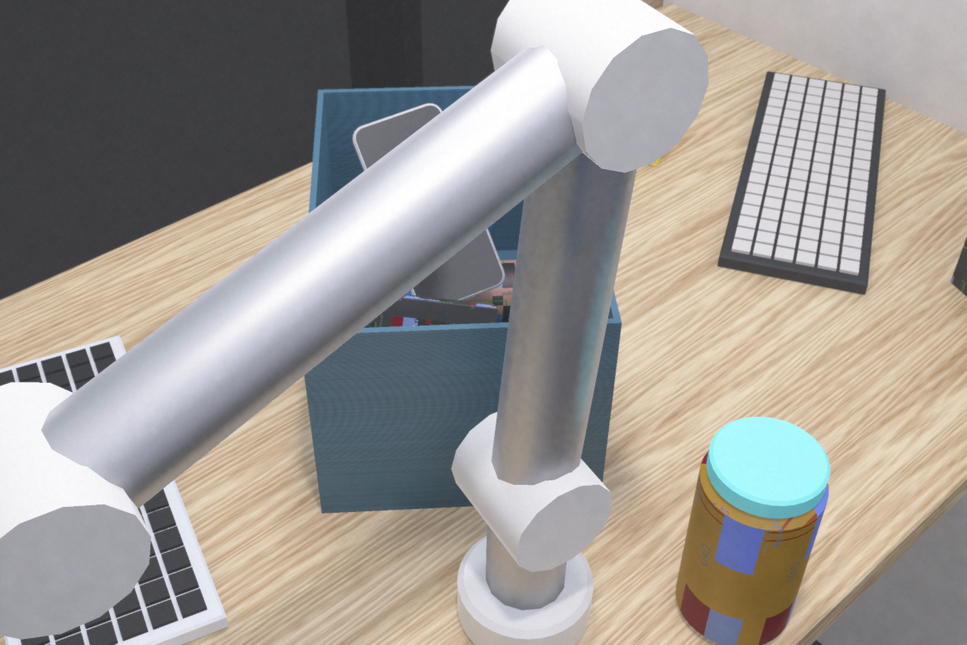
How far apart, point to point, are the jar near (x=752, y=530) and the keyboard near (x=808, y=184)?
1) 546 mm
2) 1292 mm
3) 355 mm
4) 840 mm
1
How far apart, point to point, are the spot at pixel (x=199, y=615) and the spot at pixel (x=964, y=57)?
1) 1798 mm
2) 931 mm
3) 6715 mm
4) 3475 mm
2
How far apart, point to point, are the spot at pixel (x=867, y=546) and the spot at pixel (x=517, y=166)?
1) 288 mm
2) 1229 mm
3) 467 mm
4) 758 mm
3
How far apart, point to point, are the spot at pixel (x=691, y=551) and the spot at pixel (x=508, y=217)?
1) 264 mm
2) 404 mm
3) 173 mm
2
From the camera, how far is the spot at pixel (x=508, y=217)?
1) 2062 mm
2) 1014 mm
2
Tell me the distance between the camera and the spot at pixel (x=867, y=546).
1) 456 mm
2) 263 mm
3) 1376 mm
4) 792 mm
4
